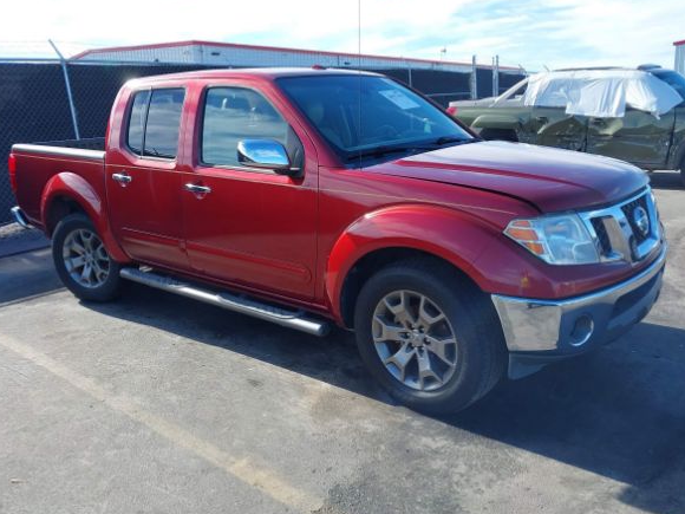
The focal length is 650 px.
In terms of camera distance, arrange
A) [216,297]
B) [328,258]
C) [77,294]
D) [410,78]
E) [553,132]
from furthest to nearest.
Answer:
[410,78] > [553,132] > [77,294] > [216,297] > [328,258]

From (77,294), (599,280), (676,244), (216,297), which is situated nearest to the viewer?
(599,280)

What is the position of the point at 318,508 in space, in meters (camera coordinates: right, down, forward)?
(-0.11, 1.10, 2.81)

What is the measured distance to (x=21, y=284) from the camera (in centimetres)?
630

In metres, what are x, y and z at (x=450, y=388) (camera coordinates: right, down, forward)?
(0.56, 0.68, 3.37)

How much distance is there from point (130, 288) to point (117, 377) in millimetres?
1753

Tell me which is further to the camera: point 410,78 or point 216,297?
point 410,78

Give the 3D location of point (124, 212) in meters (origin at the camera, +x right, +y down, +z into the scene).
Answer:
(-1.66, -0.34, 4.89)

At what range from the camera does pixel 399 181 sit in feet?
11.3

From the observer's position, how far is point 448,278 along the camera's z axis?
330 cm

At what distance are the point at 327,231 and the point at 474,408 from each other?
4.24 ft

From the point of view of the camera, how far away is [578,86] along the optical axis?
1034cm

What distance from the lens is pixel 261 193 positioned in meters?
3.95

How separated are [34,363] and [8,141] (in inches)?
226

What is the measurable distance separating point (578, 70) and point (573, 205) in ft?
27.3

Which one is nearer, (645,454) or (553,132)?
(645,454)

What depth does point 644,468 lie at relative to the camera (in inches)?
119

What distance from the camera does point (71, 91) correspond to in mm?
9506

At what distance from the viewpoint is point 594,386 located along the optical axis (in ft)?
12.5

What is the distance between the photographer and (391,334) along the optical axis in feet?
11.7

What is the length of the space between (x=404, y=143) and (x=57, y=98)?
716cm

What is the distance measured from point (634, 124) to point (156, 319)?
7751 mm
